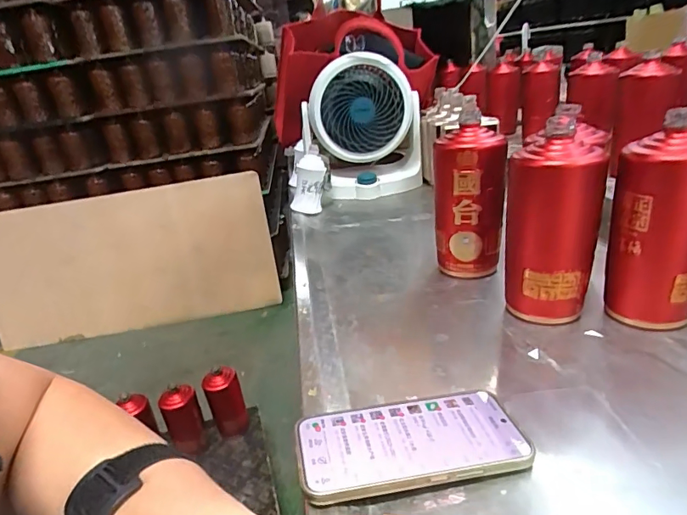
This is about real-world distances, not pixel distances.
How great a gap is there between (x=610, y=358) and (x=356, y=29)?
2.321ft

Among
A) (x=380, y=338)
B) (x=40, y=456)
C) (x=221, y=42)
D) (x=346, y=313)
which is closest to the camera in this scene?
(x=40, y=456)

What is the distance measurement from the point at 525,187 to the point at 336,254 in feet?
1.06

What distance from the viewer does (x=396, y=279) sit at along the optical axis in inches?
23.71

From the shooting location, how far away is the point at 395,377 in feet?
1.37

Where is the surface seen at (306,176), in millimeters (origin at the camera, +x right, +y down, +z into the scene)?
(-68, -145, 861)

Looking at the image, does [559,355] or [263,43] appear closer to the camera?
[559,355]

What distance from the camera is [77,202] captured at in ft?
5.78

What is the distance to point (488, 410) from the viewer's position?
35.1 centimetres

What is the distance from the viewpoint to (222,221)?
5.723ft

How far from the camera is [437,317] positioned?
51.1cm

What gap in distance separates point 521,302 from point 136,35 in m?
1.61

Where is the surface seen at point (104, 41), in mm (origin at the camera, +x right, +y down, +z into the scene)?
(-796, -721, 1593)

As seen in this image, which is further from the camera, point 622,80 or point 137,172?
point 137,172

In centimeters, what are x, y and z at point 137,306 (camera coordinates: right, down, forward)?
(-77.4, 18.5, 175.4)

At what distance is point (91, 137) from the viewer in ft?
5.63

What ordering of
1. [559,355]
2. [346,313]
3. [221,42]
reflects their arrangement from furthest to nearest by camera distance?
[221,42], [346,313], [559,355]

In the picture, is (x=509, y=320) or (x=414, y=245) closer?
(x=509, y=320)

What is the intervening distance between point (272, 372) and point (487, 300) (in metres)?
1.42

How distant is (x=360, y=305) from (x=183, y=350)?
152.6cm

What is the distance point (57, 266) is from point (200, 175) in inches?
24.78

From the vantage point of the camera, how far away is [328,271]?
63.0cm

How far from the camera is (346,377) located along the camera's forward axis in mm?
424
